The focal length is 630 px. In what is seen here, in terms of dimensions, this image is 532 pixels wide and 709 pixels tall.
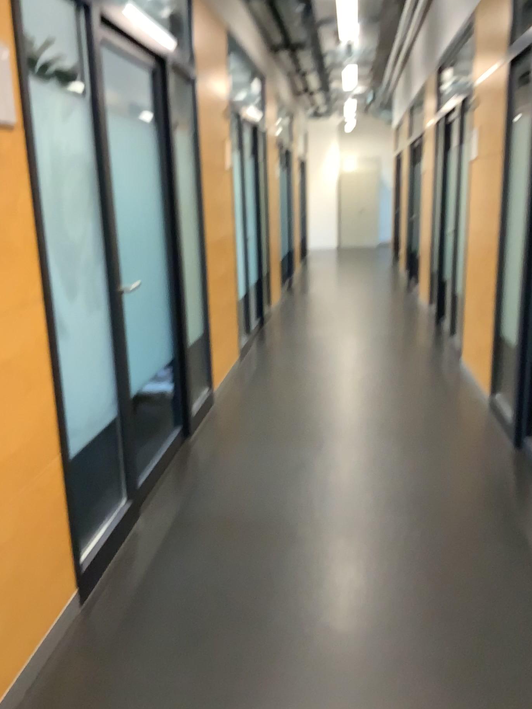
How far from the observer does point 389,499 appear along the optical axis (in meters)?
2.86

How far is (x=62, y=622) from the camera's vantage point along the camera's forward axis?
2063 mm

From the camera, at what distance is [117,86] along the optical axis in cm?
392

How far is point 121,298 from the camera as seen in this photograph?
2570mm

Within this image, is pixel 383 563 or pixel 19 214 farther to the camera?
pixel 383 563

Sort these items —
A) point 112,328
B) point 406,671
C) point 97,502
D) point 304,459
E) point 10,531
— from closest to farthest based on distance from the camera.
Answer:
point 10,531 → point 406,671 → point 112,328 → point 97,502 → point 304,459

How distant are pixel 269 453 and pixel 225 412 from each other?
0.74 metres

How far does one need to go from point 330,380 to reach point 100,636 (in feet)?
9.53

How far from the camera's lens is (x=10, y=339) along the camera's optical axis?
1727 mm

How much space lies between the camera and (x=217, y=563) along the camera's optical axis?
2405mm

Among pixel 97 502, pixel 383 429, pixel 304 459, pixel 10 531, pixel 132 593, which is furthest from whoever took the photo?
pixel 383 429

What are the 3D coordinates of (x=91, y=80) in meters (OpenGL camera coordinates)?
(-0.65, 1.02, -2.31)

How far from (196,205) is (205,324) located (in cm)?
77

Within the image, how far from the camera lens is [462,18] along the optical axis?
4.59m

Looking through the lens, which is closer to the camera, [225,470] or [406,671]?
[406,671]

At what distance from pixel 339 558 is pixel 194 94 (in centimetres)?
284

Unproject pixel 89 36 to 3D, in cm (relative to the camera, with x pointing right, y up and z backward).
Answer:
(-64, 115, -224)

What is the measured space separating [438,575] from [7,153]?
200 cm

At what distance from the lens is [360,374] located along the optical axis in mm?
4765

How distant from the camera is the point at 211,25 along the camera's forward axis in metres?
4.01

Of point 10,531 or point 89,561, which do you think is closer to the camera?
point 10,531

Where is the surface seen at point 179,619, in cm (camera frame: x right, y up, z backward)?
(-29, -88, -210)

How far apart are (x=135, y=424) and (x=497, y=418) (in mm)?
2164
